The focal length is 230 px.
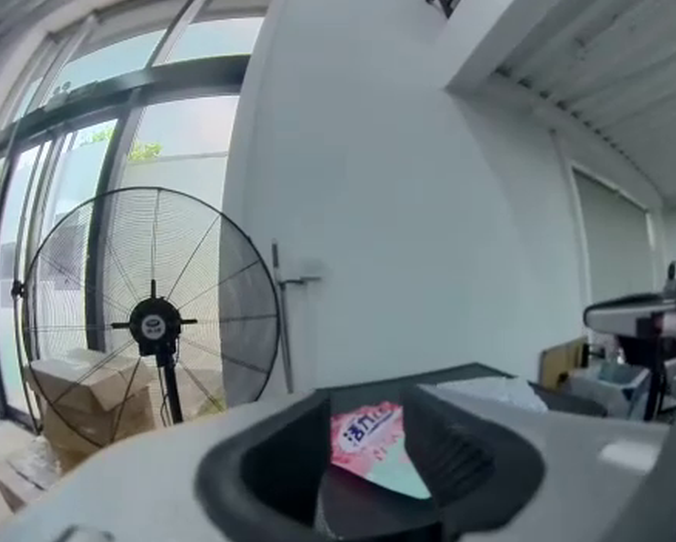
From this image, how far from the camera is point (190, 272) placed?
724mm

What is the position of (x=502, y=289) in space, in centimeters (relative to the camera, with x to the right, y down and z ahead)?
(88.7, 10.1, 108.3)

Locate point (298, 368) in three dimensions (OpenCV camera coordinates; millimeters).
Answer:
(-166, 401, 918)

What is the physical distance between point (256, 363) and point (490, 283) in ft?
3.844

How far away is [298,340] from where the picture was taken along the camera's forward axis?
0.929m

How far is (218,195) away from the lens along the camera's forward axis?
49.17 inches

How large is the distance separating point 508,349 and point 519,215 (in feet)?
2.626

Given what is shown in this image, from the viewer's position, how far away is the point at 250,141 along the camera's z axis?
0.960 m

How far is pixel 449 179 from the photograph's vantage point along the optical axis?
3.560 ft

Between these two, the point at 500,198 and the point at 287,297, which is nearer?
the point at 287,297

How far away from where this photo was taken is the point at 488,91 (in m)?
1.143

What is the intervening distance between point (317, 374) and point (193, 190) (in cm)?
122.4

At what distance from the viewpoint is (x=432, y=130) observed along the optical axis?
1096 mm

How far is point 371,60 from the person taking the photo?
1.082 metres

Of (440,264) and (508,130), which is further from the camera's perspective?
(508,130)

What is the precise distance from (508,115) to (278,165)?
161.2 centimetres

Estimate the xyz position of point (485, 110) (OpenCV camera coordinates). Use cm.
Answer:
(94.9, -107.2, 117.8)

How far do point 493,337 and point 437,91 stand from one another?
147.1 cm

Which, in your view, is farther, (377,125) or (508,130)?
(508,130)

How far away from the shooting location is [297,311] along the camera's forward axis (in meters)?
0.938

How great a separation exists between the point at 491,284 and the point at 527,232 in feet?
1.517
